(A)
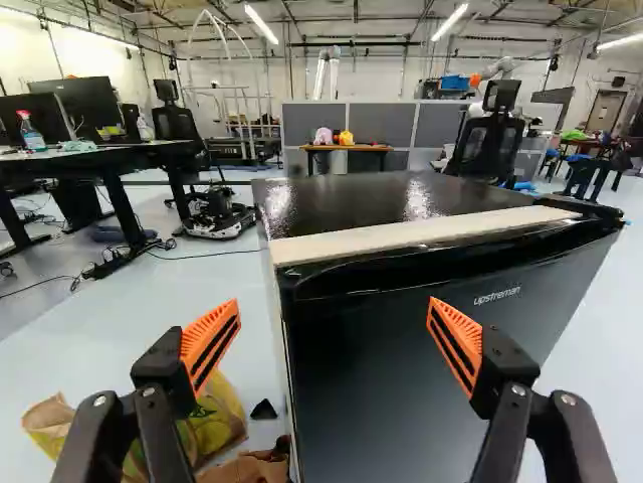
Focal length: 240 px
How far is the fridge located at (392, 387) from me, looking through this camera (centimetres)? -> 26.9 centimeters.
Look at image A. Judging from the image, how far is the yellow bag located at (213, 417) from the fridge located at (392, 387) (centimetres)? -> 65.9 centimeters.
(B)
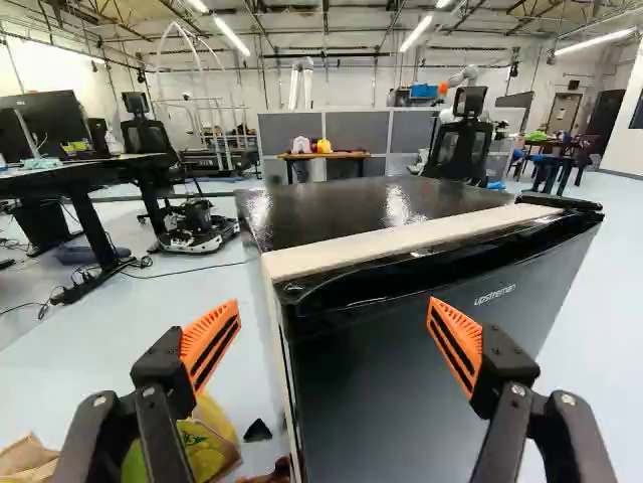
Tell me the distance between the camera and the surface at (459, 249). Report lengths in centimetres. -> 22.9 centimeters.
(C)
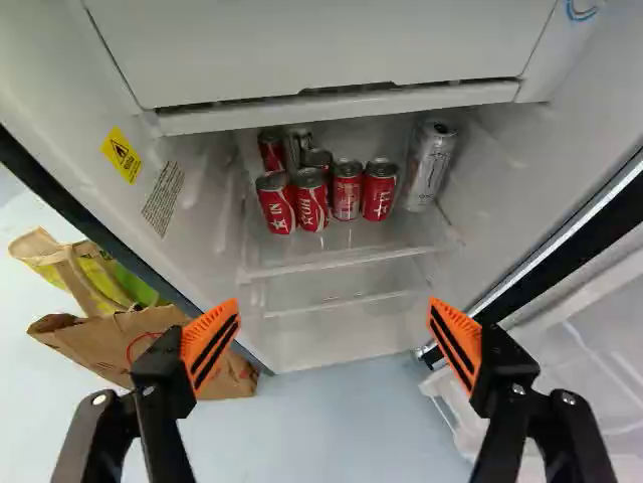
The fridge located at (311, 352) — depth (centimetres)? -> 65.9 centimeters.
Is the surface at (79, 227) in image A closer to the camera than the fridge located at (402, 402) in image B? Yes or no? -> No.
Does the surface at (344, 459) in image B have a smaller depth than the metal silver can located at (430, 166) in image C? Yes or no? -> Yes.
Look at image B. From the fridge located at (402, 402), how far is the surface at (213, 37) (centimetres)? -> 834.1 centimeters.
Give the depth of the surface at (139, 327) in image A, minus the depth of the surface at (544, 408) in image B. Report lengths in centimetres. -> 106.3 centimeters.
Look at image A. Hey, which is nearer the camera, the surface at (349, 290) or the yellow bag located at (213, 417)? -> The surface at (349, 290).
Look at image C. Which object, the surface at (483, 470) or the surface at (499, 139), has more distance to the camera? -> The surface at (499, 139).
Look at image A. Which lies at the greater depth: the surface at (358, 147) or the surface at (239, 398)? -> The surface at (358, 147).
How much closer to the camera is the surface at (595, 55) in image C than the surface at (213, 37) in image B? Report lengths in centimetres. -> 563.0 centimeters.
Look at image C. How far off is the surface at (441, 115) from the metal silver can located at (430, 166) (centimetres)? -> 11.9 centimeters.
